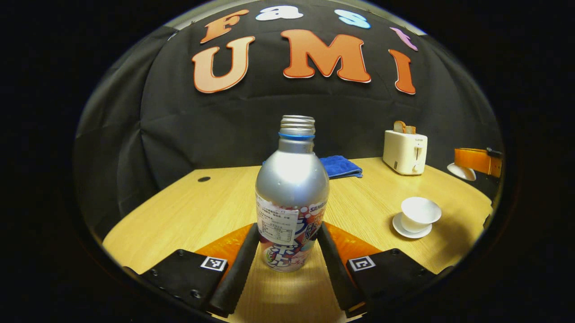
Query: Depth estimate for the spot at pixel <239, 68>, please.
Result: 43.7 cm
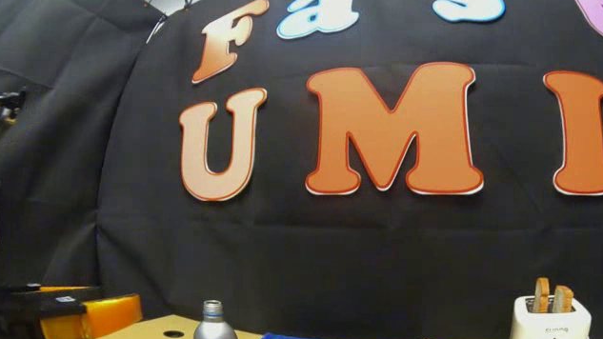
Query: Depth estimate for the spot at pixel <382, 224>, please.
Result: 56.4 cm
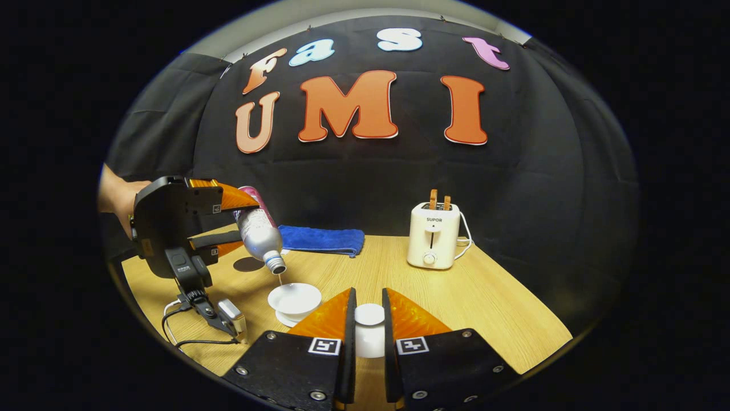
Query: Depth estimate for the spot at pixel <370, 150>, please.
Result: 56.5 cm
